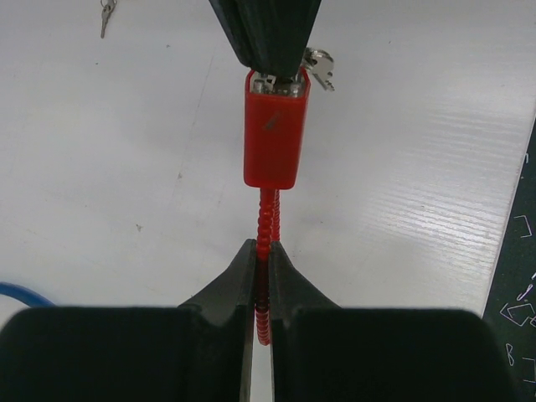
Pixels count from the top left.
Tell me how wide the red padlock located at x=276, y=104 is. Reply in plain English.
Answer:
Roughly 17 mm.
What's the distance from my viewpoint to the red padlock located at x=276, y=104? Reply in plain English.
Answer:
It's about 87 mm away.
Measure longest side of the red padlock located at x=276, y=104. Reply in plain English.
Answer:
32 mm.
How far is the silver key located at x=319, y=63 to the red padlock located at x=276, y=104? Reply in plain English.
Answer:
Approximately 27 mm.
